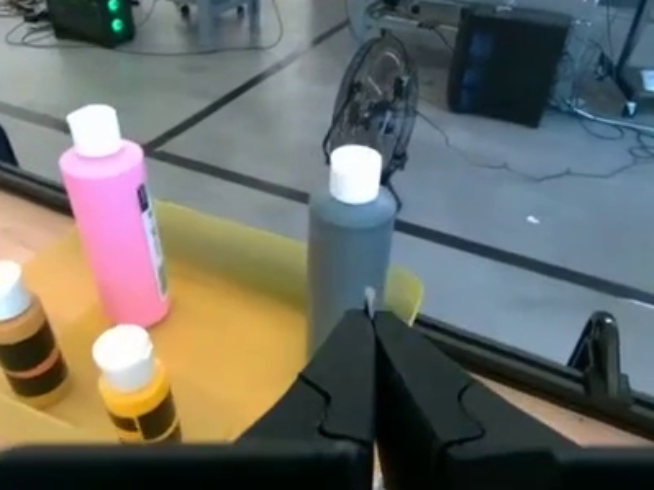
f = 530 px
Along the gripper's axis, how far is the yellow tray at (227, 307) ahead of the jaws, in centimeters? 28 centimeters
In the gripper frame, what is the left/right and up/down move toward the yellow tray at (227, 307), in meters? Left: 0.09 meters, then down: 0.14 meters
